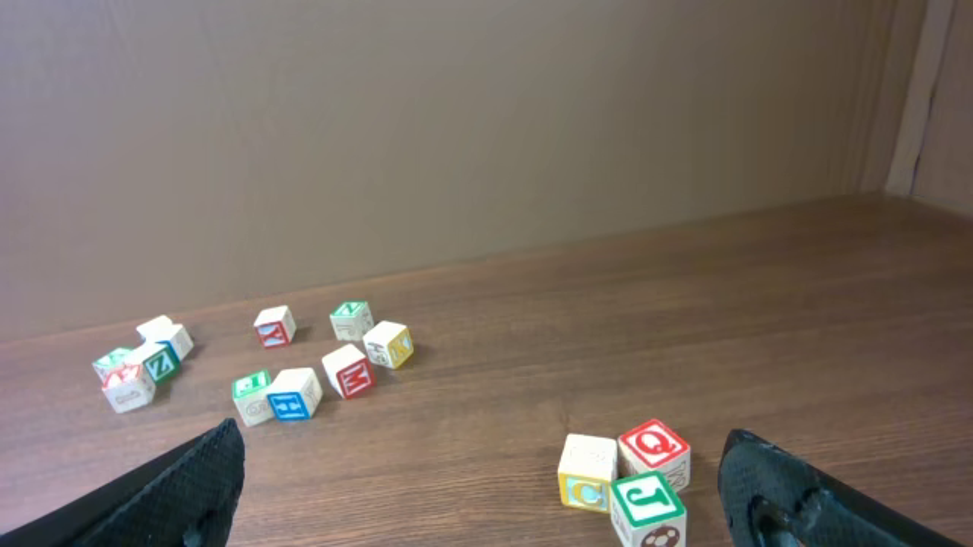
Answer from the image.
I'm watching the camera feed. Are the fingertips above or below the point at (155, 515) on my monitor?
above

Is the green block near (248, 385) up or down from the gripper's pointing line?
down

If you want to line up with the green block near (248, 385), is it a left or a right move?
left

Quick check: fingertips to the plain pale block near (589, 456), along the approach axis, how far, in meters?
~0.144 meters

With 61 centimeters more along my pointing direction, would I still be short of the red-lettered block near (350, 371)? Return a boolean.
false

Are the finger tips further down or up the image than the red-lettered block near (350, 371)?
down

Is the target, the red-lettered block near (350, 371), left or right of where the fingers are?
left

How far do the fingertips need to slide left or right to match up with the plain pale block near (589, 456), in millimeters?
right 61 millimeters

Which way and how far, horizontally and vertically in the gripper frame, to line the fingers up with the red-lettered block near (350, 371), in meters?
left 0.112 meters, down 0.176 meters

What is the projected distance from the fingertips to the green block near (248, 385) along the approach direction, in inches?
~10.2 inches

